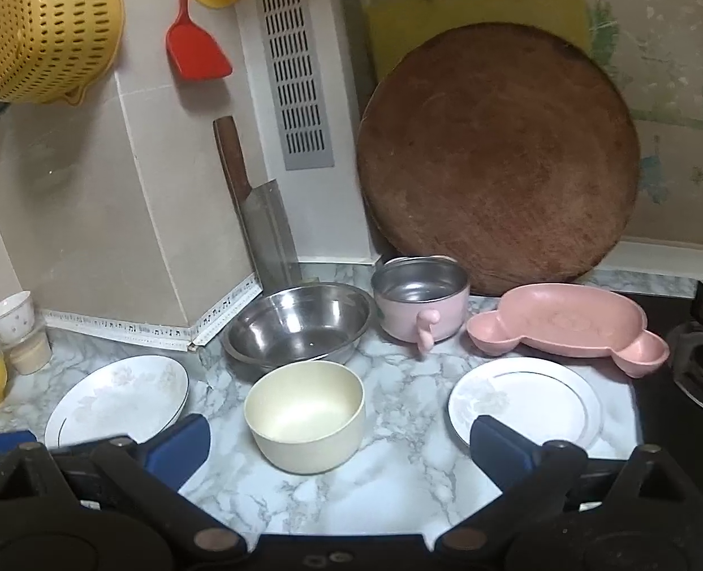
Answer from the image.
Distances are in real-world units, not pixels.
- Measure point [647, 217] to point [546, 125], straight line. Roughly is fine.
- 28 cm
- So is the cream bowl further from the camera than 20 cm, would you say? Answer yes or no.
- yes
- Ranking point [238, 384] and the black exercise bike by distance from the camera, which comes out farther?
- not in the image
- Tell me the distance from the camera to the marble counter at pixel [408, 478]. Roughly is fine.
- 34 cm
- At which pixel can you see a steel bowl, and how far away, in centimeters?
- [298, 324], 56 cm
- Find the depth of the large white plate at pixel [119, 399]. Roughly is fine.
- 48 cm
